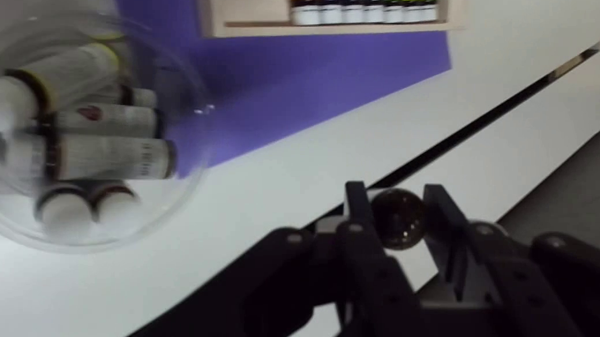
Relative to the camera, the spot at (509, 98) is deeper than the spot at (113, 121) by 12.7 inches.
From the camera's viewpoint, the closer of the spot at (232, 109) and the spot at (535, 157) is the spot at (232, 109).
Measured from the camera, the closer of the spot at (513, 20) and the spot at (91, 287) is the spot at (91, 287).
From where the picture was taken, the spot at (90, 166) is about 9.2 inches away.
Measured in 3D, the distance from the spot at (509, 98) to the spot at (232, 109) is 16.7 inches.
